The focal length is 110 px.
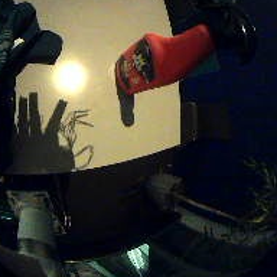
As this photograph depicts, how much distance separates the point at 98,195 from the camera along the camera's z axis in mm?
1217

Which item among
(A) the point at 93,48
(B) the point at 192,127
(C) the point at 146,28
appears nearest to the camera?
(A) the point at 93,48

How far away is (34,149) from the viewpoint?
0.161 metres

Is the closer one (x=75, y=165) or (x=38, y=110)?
(x=38, y=110)

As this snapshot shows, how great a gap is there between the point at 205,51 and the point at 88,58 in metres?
0.235

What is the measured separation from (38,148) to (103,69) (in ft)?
0.740

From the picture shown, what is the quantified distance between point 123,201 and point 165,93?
1.547 meters

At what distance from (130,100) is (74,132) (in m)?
0.160

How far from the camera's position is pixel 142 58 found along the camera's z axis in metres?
0.155

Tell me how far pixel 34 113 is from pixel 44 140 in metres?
0.058

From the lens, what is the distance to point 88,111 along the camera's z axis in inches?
8.51

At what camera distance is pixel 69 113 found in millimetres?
193

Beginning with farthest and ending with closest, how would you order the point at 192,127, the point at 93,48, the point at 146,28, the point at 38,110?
the point at 192,127 → the point at 146,28 → the point at 93,48 → the point at 38,110

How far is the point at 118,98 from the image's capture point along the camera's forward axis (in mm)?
253

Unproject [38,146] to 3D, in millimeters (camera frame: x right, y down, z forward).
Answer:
(-196, 27, 166)

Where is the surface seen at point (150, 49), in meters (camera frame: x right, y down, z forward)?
(0.022, -0.138, 0.135)

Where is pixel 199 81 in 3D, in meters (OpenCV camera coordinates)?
(0.789, -0.670, 1.139)

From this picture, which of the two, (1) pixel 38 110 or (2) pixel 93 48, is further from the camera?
(2) pixel 93 48

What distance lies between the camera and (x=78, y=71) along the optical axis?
0.184 meters

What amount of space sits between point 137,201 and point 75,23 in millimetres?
1928

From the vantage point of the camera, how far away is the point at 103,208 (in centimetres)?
128.7

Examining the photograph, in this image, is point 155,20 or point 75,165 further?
point 155,20

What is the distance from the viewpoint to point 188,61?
0.111 meters
